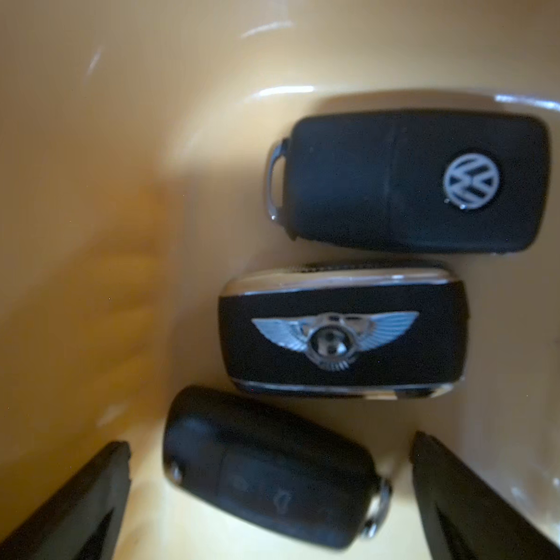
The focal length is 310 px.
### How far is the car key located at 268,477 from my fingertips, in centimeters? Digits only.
0.6

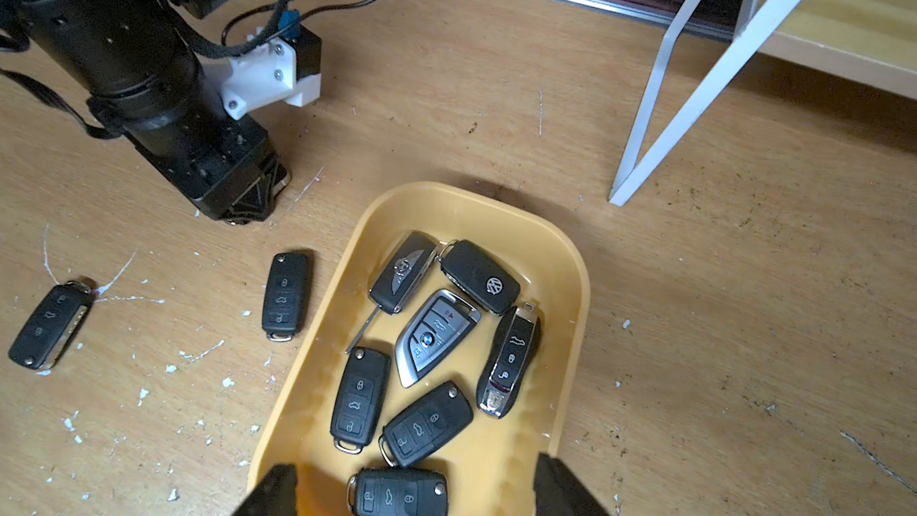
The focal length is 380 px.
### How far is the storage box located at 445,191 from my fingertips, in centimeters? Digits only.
21.5

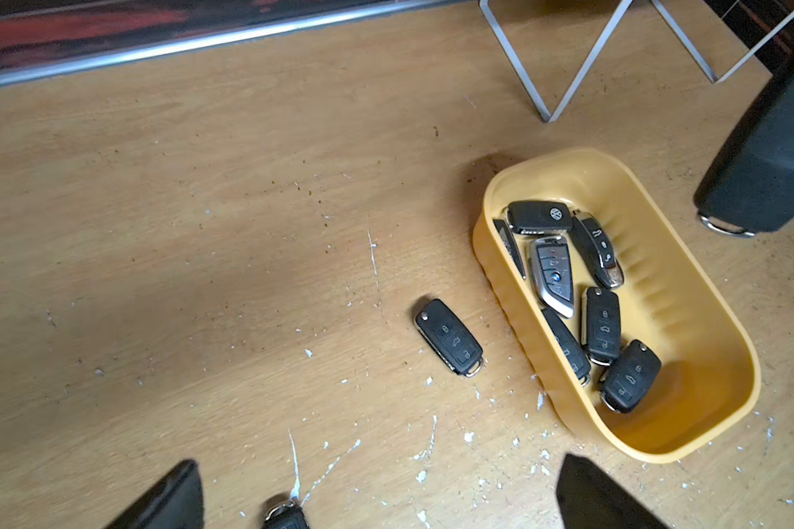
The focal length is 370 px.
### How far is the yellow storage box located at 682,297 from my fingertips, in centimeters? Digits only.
36.7

